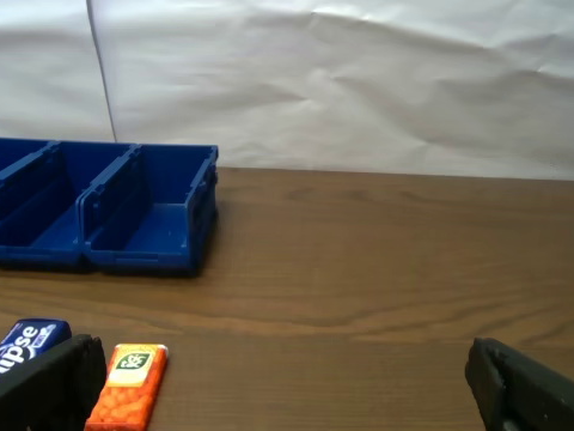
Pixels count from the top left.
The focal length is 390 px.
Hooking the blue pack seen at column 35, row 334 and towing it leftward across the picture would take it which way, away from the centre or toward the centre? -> away from the centre
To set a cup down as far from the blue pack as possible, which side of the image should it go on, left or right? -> right
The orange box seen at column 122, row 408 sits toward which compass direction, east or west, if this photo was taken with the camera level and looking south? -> east
